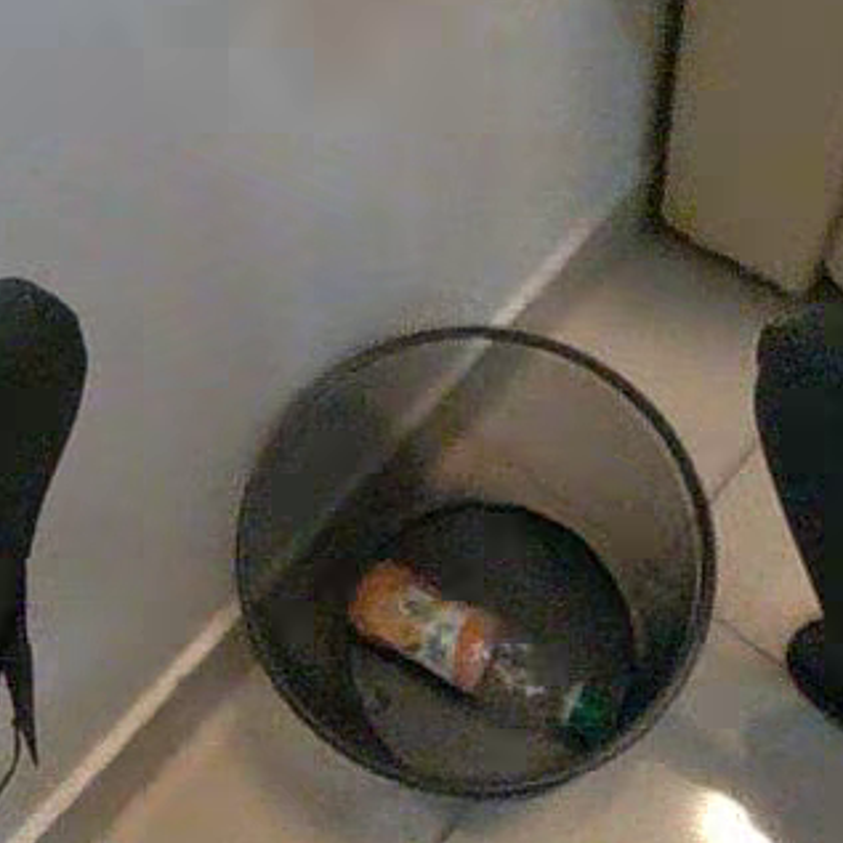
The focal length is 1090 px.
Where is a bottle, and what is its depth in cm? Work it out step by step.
Pixel: (511, 674)
Edges: (463, 693), (504, 625)
Size in pixels = √((504 - 463)² + (693 - 625)²) = 79 px
Physical size ≈ 5.6 cm
Distance from the camera = focal length × physical size / size in pixels = 1090 × 5.6 / 79 = 77.3 cm
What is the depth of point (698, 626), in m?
0.63
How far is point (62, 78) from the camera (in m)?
0.38
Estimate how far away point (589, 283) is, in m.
0.92
